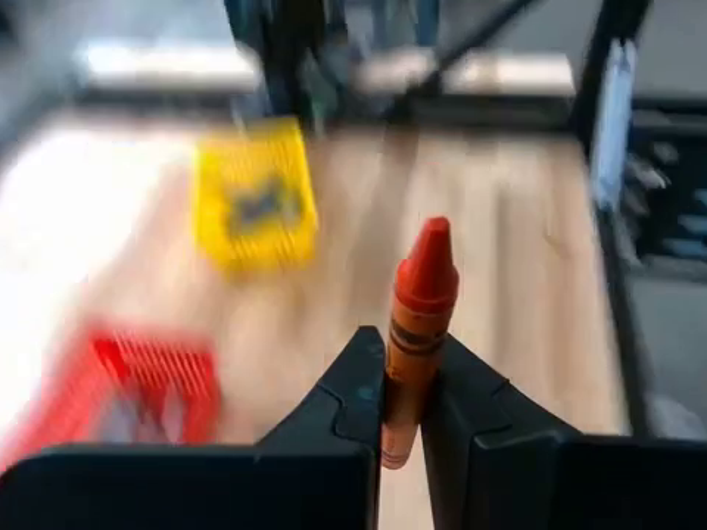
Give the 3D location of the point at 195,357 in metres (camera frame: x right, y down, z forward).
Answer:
(-0.119, 0.069, 0.357)

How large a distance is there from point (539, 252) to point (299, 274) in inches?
9.07

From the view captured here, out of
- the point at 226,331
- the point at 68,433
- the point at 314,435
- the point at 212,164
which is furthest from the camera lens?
the point at 212,164

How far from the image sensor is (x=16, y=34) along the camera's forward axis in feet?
10.185

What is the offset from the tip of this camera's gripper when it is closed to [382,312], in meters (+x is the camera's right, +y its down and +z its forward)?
(0.016, 0.023, 0.316)

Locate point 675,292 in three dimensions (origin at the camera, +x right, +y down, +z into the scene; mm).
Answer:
(948, 80, 1398)

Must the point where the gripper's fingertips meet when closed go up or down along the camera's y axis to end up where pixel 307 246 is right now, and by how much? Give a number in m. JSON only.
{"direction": "up", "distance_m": 0.037}

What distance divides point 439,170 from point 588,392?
0.937ft

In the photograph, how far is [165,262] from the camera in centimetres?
48.7

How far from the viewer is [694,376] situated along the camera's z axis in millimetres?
1226

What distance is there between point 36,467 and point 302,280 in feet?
1.395

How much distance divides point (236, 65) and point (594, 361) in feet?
2.092

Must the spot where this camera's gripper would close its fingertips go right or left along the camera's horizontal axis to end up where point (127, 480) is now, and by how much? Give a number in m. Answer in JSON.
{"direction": "left", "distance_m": 0.026}

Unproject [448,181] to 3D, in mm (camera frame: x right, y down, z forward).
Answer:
(105, -92, 531)

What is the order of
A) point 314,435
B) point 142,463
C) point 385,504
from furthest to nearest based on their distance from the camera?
point 385,504
point 314,435
point 142,463

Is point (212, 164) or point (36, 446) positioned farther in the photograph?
point (212, 164)

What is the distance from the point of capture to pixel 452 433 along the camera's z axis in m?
0.066

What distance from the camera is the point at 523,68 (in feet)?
2.175

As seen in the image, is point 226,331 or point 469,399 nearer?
point 469,399

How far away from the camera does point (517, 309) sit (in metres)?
0.416

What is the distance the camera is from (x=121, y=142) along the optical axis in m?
0.636

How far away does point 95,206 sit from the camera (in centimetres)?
55.4

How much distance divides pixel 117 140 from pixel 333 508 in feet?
2.322

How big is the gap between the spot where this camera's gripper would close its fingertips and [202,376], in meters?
0.272

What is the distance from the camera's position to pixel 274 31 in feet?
1.700

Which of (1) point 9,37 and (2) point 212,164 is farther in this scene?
(1) point 9,37

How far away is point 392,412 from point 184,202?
512mm
